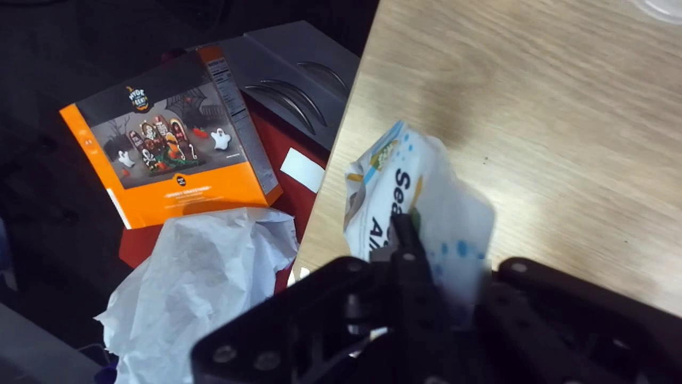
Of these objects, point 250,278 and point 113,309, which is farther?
point 113,309

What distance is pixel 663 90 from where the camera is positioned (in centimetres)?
25.9

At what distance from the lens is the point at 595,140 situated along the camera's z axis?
286mm

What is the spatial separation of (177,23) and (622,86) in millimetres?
1256

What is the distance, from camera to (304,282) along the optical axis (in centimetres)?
11.2

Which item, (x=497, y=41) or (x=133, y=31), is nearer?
(x=497, y=41)

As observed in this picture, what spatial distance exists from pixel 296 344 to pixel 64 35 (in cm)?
169.7

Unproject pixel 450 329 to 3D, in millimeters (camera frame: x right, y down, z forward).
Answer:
(25, 30, 88)

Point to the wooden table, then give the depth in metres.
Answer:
(575,134), 0.289 metres

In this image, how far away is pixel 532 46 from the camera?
0.273m

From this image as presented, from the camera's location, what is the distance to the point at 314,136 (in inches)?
25.60

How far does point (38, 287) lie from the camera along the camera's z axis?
209.6cm

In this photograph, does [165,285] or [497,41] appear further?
[165,285]

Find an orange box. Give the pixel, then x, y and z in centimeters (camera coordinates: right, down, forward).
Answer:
(176,149), at (-26.1, -7.0, 61.8)

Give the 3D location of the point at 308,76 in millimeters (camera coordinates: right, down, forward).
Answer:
(-67, -242, 801)

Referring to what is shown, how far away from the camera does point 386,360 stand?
8.6 cm

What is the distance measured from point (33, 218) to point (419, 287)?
2.296 m

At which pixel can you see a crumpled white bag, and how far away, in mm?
[197, 288], 572 mm

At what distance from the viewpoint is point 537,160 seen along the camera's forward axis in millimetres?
307

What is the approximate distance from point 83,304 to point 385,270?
2.397 m
